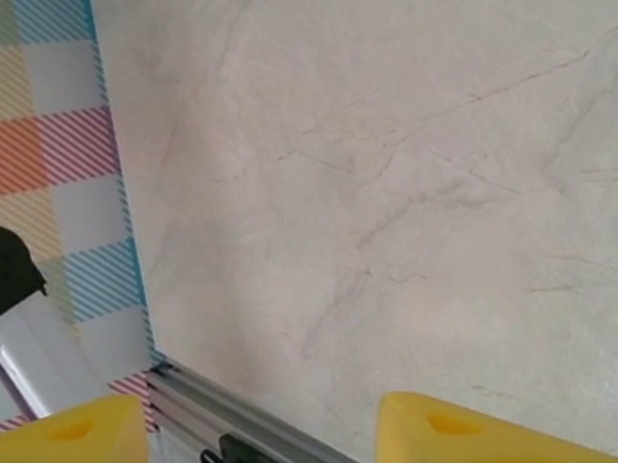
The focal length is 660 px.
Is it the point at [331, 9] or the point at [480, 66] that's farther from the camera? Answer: Checking the point at [331, 9] against the point at [480, 66], the farther from the camera turns out to be the point at [331, 9].
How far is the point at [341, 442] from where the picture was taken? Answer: The estimated depth of the point at [341, 442] from the camera is 515 millimetres.
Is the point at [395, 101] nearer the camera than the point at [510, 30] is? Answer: No
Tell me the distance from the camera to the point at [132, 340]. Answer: The depth at the point at [132, 340] is 850 millimetres.
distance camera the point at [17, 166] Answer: The point at [17, 166] is at a depth of 751 millimetres.
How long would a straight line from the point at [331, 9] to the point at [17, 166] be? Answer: Between the point at [331, 9] and the point at [17, 166], the distance is 503 millimetres.
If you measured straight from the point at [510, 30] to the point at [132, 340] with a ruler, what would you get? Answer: The point at [510, 30] and the point at [132, 340] are 671 millimetres apart.
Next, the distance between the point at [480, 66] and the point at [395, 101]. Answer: The real-world distance between the point at [480, 66] and the point at [395, 101] is approximately 64 millimetres.
